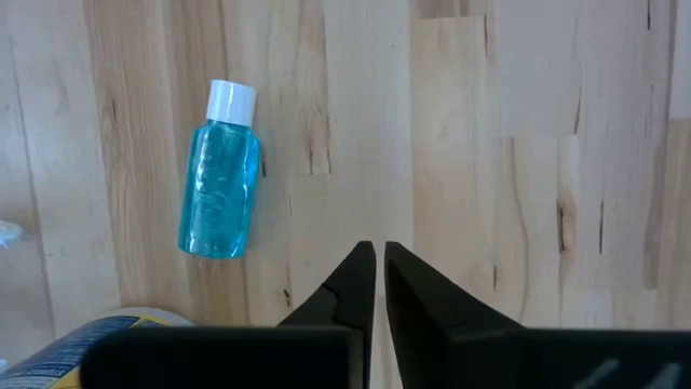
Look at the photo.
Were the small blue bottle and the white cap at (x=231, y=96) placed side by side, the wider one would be the small blue bottle.
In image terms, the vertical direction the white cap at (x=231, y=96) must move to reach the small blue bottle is down.
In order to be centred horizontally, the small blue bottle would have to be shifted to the right.
